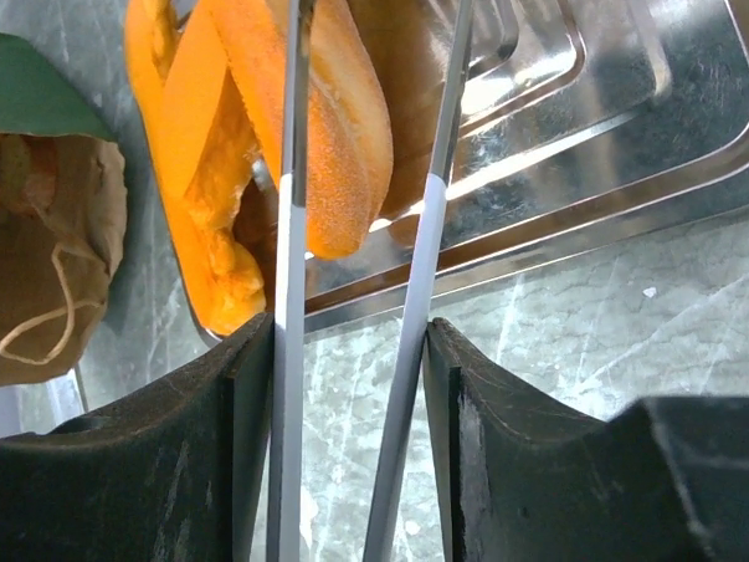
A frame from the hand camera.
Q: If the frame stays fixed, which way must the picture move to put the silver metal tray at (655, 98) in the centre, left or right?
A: Left.
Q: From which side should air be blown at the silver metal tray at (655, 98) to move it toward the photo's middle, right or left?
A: Right.
